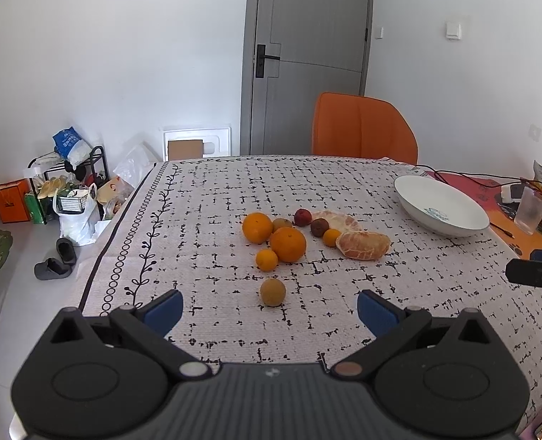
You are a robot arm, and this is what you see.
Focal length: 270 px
Question: Does the surface at (442, 163) appear closer to the camera than the surface at (439, 396) in this picture? (yes/no)
Answer: No.

Question: Check whether the surface at (197, 65) lies at a greater depth than the surface at (266, 138). (yes/no)
Answer: No.

Question: Which of the surface at (77, 105) and the surface at (440, 102) is the camera farther from? Answer in a sentence.
Answer: Depth comparison of the surface at (77, 105) and the surface at (440, 102): the farther is the surface at (77, 105).

Question: Estimate how far from the lens the surface at (79, 227) is. Answer in a sentence.
Answer: Looking through the camera, the surface at (79, 227) is about 1.36 m away.

